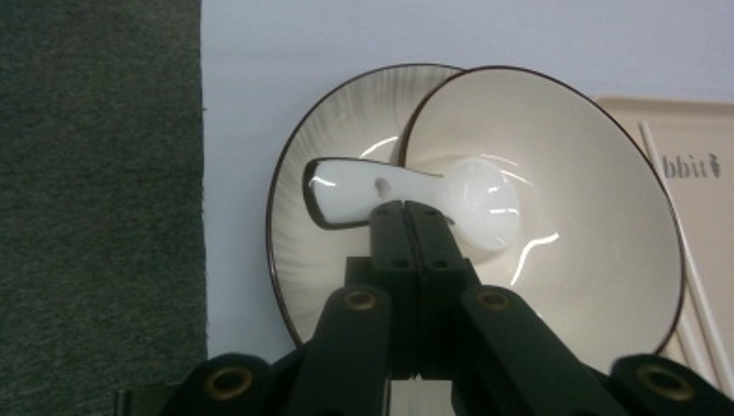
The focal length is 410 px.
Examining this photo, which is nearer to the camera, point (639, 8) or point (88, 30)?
point (639, 8)

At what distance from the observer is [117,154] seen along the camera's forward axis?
0.815m

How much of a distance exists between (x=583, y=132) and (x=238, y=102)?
163mm

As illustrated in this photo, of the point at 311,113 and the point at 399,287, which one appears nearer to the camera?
the point at 399,287

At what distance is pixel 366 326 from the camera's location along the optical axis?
65 millimetres

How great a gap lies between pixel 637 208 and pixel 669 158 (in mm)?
158

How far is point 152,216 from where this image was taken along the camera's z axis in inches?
31.03

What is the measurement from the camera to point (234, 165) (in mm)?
195

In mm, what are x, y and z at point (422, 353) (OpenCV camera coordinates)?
(11, 29, 80)

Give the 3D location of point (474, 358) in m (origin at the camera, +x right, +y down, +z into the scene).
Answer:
(0.017, 0.025, 0.066)

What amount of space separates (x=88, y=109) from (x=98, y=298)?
39.8 centimetres

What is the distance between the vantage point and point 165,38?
3.093 feet

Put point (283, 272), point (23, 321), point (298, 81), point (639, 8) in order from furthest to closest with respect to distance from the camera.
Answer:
1. point (23, 321)
2. point (639, 8)
3. point (298, 81)
4. point (283, 272)

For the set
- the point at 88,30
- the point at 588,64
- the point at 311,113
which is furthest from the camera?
the point at 88,30

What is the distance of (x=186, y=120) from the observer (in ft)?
2.882

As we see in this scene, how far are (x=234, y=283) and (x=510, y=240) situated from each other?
12.1cm

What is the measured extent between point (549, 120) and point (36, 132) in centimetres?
96.4

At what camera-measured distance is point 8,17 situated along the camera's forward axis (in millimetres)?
861

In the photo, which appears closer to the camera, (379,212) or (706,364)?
(379,212)

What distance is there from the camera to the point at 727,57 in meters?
0.360

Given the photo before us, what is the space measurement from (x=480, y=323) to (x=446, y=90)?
0.363 ft

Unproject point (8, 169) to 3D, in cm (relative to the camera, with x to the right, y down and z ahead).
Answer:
(-67.6, -7.2, 75.4)

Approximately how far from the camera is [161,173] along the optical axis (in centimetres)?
82.3
